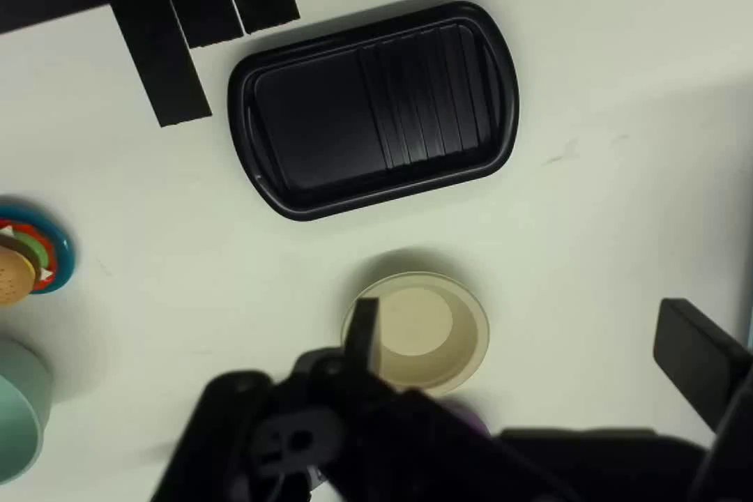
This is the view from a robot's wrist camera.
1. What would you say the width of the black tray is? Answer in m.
0.154 m
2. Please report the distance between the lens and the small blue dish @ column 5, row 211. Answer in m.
0.491 m
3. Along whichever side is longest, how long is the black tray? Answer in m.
0.261 m
